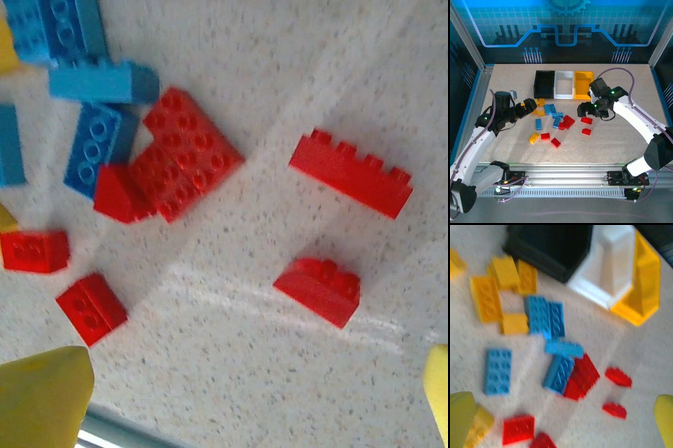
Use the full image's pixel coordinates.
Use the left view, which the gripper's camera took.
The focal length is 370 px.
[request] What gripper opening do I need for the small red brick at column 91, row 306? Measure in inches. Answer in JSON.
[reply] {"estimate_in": 1.5}
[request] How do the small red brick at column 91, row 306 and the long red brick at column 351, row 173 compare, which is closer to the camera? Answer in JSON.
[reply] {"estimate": "long red brick"}
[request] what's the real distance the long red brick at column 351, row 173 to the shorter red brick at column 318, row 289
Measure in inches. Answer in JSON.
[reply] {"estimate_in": 2.7}
